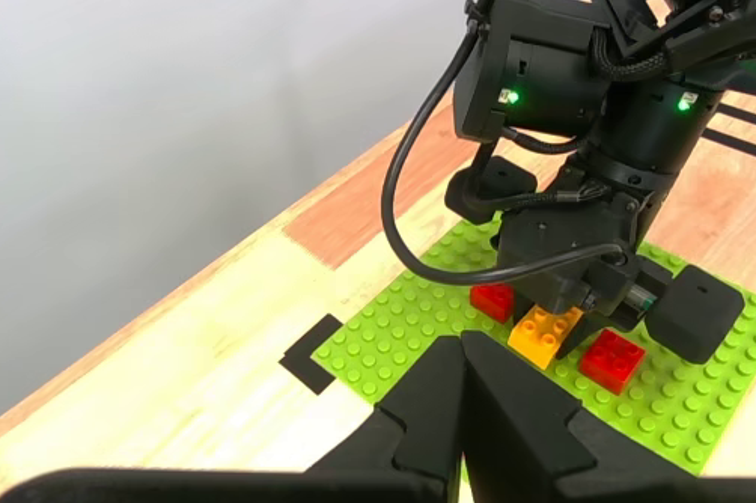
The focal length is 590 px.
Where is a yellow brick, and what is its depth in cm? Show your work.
Position in the image: (536, 339)
Opposite edges: (526, 316), (563, 341)
Apparent span = √((563 − 526)² + (341 − 316)²) = 45 px
Real span ≈ 3.0 cm
Depth = focal length × real span / apparent span = 590 × 3.0 / 45 = 39.3 cm
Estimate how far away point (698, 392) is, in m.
0.401
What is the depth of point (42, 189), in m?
0.913
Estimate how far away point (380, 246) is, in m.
0.521
